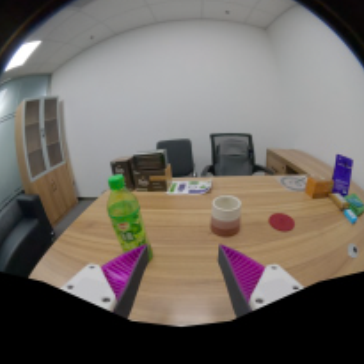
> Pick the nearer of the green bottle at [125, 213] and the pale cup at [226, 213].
the green bottle
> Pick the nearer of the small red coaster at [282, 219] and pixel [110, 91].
the small red coaster at [282, 219]
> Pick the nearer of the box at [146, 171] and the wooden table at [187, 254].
the wooden table
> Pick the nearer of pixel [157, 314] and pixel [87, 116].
pixel [157, 314]
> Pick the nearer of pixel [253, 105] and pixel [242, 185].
pixel [242, 185]
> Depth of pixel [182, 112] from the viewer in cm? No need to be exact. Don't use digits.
one hundred sixty-six centimetres
